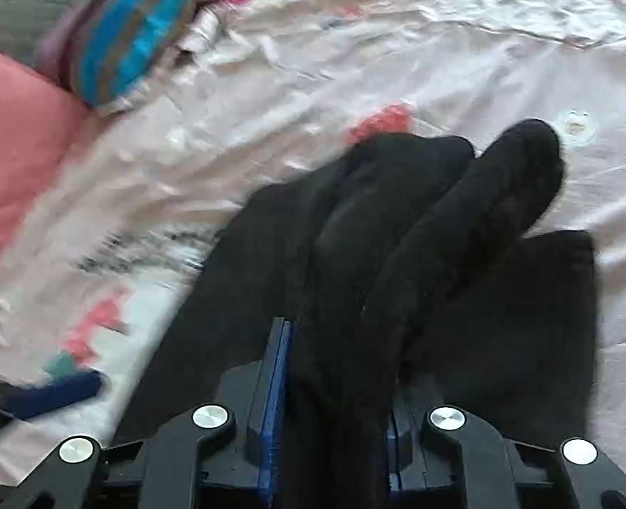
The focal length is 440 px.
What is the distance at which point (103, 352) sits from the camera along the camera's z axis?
12.92 inches

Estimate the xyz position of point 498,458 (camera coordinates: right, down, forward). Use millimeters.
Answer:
(32, 36, 66)

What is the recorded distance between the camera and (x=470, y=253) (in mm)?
103

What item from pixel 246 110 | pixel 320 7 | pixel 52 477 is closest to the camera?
pixel 52 477

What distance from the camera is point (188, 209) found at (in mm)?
385

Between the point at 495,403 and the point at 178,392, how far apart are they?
0.523 feet

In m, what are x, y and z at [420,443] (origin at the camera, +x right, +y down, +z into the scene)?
(0.021, 0.037, 0.079)

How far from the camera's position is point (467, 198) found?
0.106 meters

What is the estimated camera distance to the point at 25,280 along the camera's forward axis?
508 millimetres

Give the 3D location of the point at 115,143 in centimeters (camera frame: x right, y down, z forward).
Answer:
(-29.6, -16.1, 59.7)

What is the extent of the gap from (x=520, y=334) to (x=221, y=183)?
0.296m

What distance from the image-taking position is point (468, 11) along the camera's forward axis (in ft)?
1.189

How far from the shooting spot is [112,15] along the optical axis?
0.714 meters

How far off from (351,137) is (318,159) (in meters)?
0.032

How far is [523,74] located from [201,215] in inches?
11.22

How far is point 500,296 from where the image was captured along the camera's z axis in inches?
6.58

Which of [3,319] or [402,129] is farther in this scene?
[3,319]

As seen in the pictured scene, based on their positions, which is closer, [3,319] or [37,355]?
[37,355]

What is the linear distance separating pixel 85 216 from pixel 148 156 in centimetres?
11.7

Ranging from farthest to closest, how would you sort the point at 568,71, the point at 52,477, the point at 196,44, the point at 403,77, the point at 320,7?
the point at 196,44
the point at 320,7
the point at 403,77
the point at 568,71
the point at 52,477

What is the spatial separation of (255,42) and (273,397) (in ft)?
1.900

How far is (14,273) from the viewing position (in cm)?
54.1
